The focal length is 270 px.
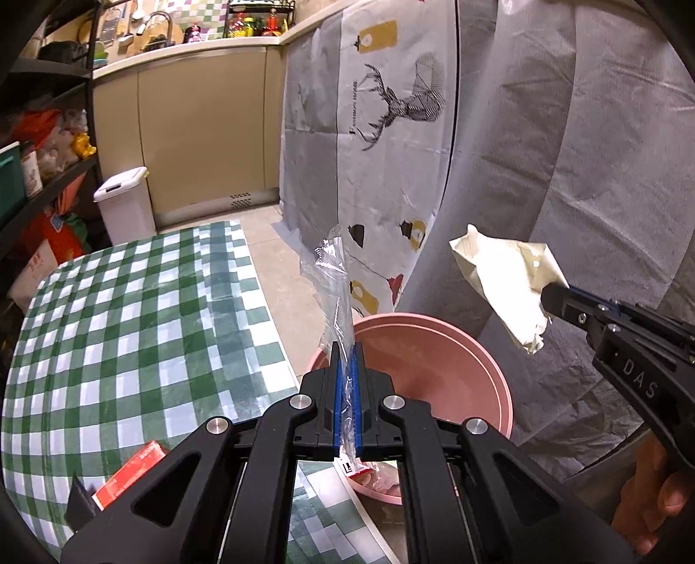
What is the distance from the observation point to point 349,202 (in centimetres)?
60.7

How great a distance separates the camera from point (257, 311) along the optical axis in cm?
29.8

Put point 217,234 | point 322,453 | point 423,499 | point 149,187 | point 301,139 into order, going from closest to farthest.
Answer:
point 423,499
point 322,453
point 217,234
point 301,139
point 149,187

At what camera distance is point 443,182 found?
0.378m

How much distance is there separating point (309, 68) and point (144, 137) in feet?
2.339

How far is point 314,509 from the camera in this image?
0.466 ft

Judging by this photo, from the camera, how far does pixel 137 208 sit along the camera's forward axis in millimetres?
694

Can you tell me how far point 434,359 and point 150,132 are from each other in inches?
47.81

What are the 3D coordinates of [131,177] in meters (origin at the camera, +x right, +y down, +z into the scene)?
(-0.751, -0.366, 0.644)

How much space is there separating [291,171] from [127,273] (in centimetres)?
73.8

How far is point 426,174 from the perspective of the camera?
0.399m

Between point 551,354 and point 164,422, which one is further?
point 551,354

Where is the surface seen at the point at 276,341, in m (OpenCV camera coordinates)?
(-0.075, 0.061, 0.268)

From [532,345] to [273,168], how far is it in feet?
4.053

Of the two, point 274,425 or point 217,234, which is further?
point 217,234

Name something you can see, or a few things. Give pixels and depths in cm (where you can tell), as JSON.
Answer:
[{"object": "round pink plastic bin", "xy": [478, 369], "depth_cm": 31.8}, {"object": "crinkled clear plastic wrapper", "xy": [335, 278]}]

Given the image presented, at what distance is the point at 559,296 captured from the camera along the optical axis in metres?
0.118

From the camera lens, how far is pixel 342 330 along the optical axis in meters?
0.109
